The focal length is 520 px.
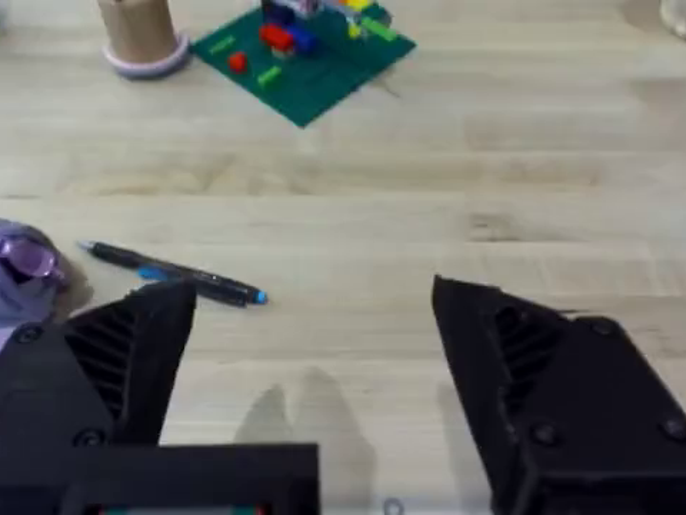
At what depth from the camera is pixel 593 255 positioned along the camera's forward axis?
1.286 feet

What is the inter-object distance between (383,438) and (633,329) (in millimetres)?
185

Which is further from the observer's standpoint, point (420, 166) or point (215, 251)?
point (420, 166)

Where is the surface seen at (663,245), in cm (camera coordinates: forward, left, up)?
(39.9, -23.5, 0.9)

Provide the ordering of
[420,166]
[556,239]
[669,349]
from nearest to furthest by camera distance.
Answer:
1. [669,349]
2. [556,239]
3. [420,166]

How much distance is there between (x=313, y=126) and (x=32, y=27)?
0.326 m

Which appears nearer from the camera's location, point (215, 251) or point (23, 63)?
point (215, 251)

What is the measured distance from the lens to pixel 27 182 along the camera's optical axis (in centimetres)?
40.7

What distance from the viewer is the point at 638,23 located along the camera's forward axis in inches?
21.67

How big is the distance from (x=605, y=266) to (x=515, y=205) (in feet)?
0.252

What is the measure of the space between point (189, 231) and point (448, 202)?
0.200m

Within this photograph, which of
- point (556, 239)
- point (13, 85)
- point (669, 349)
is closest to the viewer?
point (669, 349)

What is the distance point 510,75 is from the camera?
19.62 inches

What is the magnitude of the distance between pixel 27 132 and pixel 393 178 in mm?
318

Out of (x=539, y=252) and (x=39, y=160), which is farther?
(x=39, y=160)

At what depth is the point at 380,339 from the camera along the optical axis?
13.75 inches

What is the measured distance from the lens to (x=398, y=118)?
0.462 metres

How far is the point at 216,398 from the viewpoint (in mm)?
323

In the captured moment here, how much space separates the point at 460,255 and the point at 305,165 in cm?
14.4

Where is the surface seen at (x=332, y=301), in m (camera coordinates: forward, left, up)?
(0.362, 0.008, -0.030)

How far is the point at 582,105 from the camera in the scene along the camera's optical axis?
47.8cm

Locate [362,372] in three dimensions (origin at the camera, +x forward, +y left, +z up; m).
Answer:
(0.337, -0.012, -0.074)

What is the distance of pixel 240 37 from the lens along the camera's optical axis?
50.7 centimetres
